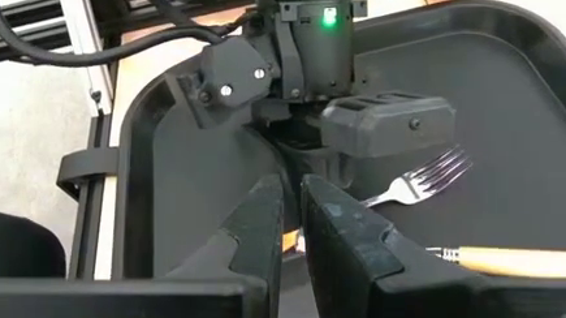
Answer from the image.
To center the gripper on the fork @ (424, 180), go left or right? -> right
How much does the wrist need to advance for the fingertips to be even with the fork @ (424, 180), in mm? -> 166
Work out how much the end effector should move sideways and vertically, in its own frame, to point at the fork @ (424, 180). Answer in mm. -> right: 109; down: 91
